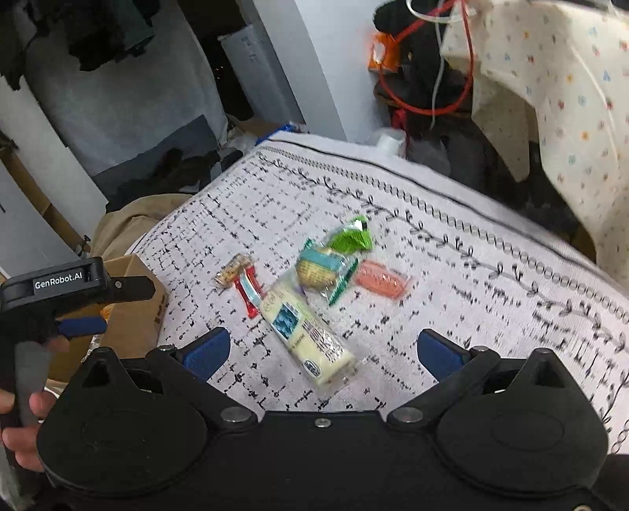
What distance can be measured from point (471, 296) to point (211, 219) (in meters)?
0.429

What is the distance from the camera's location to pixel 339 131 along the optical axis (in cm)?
93.0

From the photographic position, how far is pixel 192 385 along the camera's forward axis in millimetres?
65

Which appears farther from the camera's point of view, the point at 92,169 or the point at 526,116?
the point at 92,169

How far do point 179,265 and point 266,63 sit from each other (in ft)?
3.743

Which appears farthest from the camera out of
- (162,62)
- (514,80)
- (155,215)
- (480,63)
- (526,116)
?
(162,62)

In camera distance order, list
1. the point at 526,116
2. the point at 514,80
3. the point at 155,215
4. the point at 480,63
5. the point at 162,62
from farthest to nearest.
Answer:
1. the point at 162,62
2. the point at 155,215
3. the point at 526,116
4. the point at 480,63
5. the point at 514,80

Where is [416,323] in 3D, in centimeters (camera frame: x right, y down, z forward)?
(8.7, 6.2, 26.0)

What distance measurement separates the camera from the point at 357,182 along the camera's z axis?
1.294 feet

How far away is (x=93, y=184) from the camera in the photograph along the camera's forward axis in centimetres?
137.3

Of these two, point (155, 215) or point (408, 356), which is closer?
point (408, 356)

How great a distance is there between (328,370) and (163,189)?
4.849 ft

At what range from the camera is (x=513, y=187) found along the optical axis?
65.7 centimetres

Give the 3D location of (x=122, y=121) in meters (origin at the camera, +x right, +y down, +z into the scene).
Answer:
(-1.289, -0.877, 1.403)

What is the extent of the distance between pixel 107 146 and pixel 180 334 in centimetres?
180.6

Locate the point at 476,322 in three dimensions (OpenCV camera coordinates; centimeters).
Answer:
(14.0, 5.9, 23.8)

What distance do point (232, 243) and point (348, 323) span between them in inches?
8.95

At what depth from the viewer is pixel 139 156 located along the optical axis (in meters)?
1.580

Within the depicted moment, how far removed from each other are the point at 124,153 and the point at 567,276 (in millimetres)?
2144

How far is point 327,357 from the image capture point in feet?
0.778

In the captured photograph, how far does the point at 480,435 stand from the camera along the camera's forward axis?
0.044 metres

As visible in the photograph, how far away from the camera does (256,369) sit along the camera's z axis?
27.5 centimetres

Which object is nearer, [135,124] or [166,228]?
[166,228]
